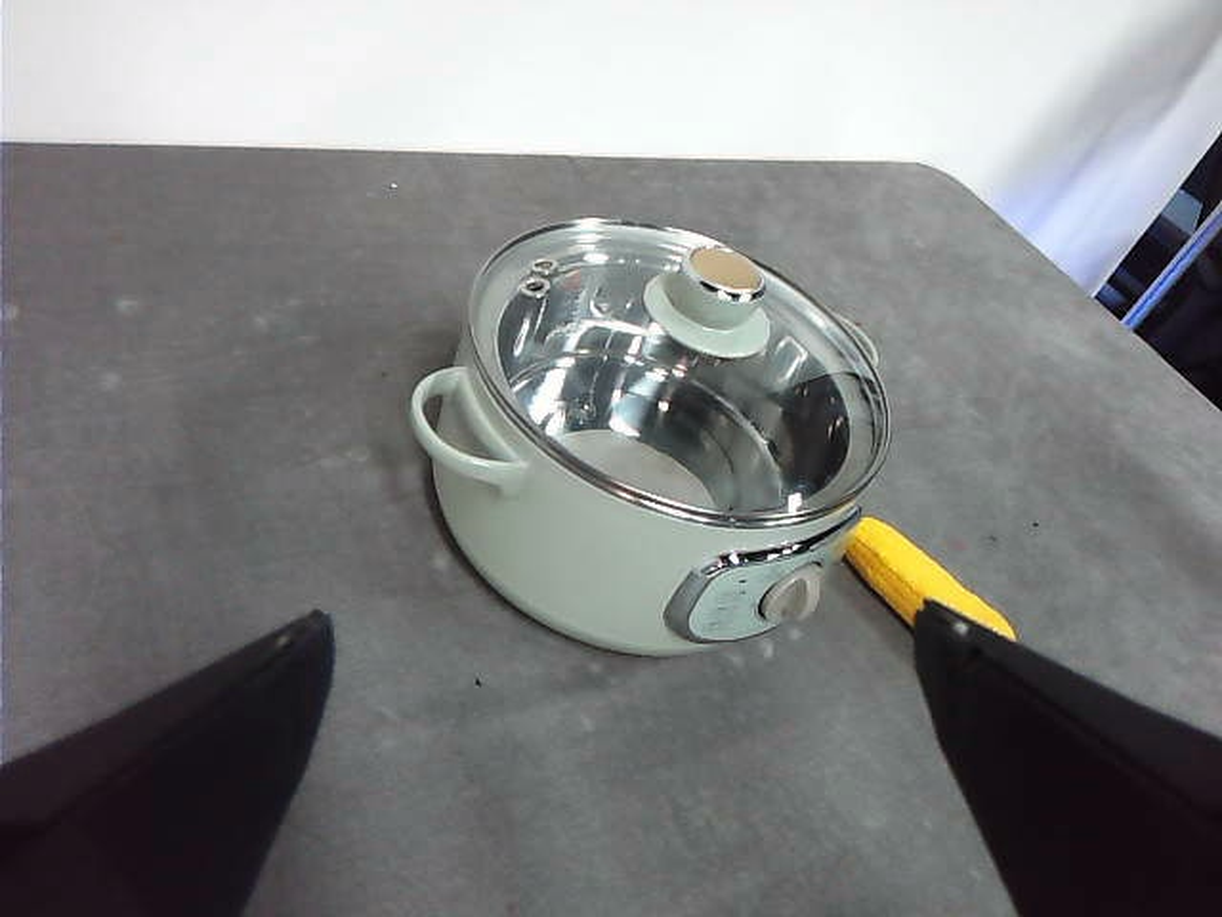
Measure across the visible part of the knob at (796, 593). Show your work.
Actual size ≈ 3.6 cm
Edges: (770, 620), (820, 570)
Size in the image = √((820 − 770)² + (620 − 570)²) = 71 px
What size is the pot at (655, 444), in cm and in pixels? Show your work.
Actual size ≈ 21.9 cm
Edges: (460, 344), (843, 543)
Size in the image = √((843 − 460)² + (543 − 344)²) = 432 px
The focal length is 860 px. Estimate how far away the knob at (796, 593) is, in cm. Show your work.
Distance from the camera = focal length × actual size / size in the image = 860 × 3.6 / 71 = 43.6 cm
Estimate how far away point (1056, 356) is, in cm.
87.4
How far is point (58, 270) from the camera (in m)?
0.57
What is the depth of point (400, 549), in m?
0.50
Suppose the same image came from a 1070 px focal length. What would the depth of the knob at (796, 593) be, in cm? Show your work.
Distance from the camera = focal length × actual size / size in the image = 1070 × 3.6 / 71 = 54.3 cm
